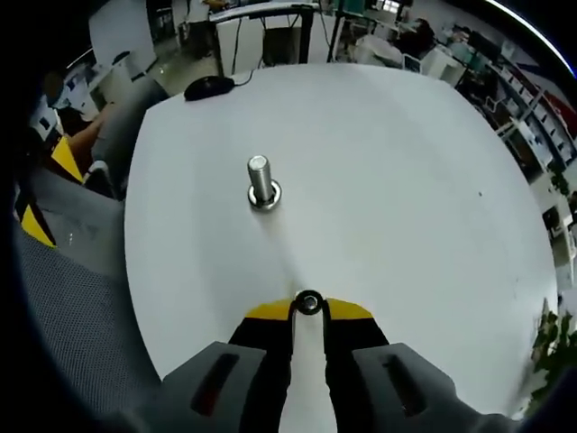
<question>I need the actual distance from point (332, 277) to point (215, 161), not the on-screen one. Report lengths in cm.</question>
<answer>20.1 cm</answer>
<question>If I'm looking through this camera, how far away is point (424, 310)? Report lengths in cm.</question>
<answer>16.6 cm</answer>
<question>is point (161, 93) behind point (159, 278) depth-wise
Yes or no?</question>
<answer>Yes</answer>
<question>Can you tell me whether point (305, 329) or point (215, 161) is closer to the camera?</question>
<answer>Point (305, 329)</answer>
